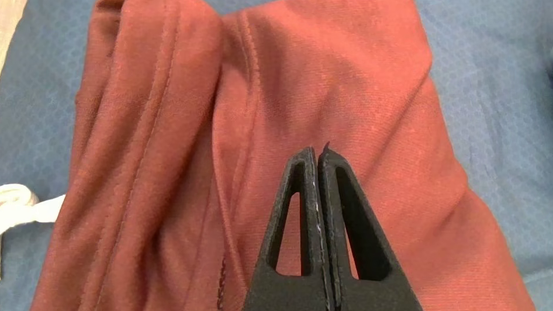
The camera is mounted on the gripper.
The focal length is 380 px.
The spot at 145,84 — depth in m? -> 0.159 metres
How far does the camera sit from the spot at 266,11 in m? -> 0.206 metres
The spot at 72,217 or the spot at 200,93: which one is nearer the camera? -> the spot at 72,217
